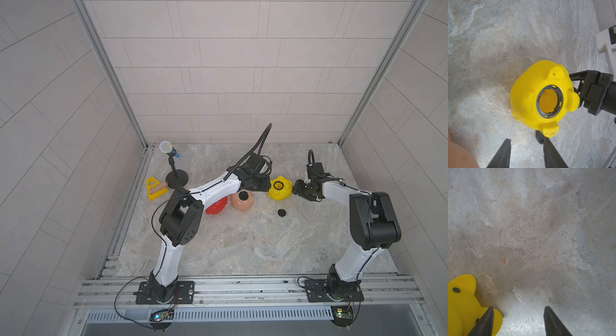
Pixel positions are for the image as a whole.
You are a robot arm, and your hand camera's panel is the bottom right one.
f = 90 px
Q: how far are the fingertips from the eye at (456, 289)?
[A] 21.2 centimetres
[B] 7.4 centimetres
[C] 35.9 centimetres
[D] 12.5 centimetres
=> B
